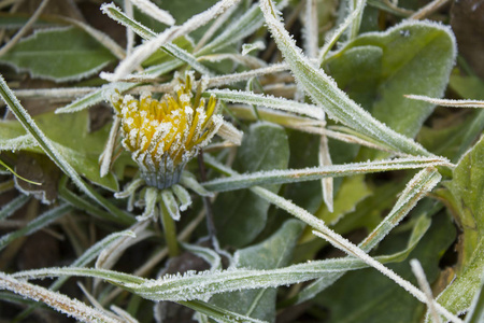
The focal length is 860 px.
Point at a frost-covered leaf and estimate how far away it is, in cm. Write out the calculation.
Location: (203, 278)
Edge pixels: (13, 275), (365, 265)
Size in pixels = √((365 − 13)² + (275 − 265)²) = 352 px
Real size ≈ 7.7 cm
Depth = focal length × real size / size in pixels = 860 × 7.7 / 352 = 18.8 cm
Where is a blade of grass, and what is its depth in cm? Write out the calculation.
Location: (315, 172)
Edge pixels: (203, 185), (444, 159)
Size in pixels = √((444 − 203)² + (185 − 159)²) = 242 px
Real size ≈ 5.7 cm
Depth = focal length × real size / size in pixels = 860 × 5.7 / 242 = 20.3 cm
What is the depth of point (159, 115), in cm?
18.7
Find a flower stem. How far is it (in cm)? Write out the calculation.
Location: (169, 232)
Edge pixels: (162, 202), (175, 255)
Size in pixels = √((175 − 162)² + (255 − 202)²) = 55 px
Real size ≈ 1.4 cm
Depth = focal length × real size / size in pixels = 860 × 1.4 / 55 = 21.9 cm
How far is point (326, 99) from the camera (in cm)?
19.0
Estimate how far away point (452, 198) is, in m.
0.207
